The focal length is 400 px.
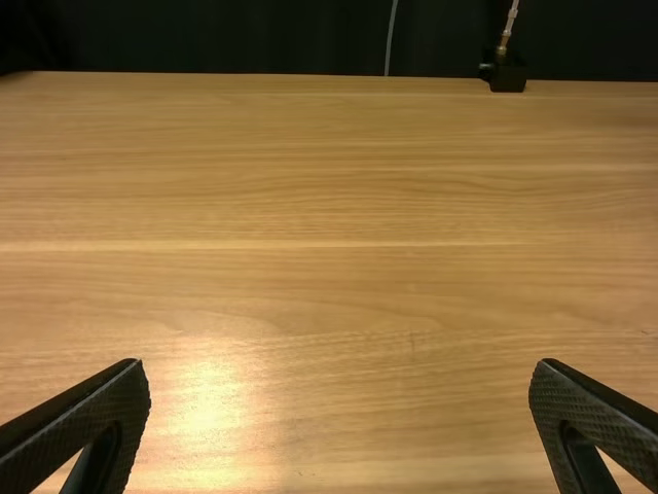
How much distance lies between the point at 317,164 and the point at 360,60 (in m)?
0.267

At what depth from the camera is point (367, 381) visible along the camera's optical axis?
22.8 cm

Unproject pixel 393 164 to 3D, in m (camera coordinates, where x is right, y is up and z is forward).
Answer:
(0.060, 0.080, 0.401)

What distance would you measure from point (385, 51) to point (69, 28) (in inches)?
17.10

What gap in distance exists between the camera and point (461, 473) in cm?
19.3

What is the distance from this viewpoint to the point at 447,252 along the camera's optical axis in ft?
1.013

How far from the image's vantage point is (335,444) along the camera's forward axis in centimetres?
20.2

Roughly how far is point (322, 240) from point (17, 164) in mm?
308

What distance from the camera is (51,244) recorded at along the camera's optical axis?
0.986 ft

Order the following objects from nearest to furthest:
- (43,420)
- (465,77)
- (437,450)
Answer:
1. (43,420)
2. (437,450)
3. (465,77)

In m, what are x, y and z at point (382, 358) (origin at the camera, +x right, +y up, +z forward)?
(0.030, -0.067, 0.239)

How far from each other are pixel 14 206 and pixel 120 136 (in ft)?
0.428

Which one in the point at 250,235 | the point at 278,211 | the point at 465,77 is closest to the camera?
the point at 250,235

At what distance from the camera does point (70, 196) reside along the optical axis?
13.60 inches

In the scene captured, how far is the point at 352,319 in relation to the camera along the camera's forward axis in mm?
259

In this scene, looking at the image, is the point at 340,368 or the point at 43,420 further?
the point at 340,368

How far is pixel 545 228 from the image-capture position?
13.16 inches

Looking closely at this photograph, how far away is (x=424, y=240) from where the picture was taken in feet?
1.043

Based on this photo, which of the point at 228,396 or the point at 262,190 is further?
the point at 262,190

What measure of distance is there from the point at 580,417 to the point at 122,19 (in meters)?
0.661

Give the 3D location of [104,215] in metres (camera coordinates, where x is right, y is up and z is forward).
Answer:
(-0.187, 0.024, 0.327)

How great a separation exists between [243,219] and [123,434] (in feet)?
0.874

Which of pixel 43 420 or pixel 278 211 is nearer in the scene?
pixel 43 420
